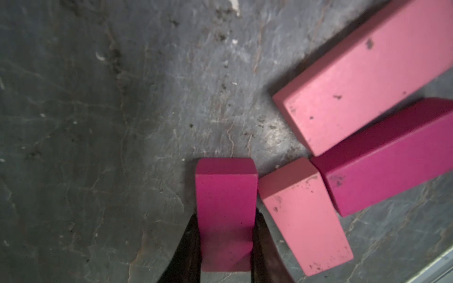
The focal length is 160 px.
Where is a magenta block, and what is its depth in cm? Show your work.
Pixel: (225, 196)
Endpoints: (197, 214), (255, 214)
Apparent size = 255 - 197 = 58 px
Real size ≈ 2.8 cm
Depth = focal length × real size / apparent size = 160 × 2.8 / 58 = 7.7 cm
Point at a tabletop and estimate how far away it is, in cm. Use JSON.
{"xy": [98, 122], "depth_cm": 7.6}
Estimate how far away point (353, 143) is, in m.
0.075
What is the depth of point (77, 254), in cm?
10.3
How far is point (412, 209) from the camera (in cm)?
9.6
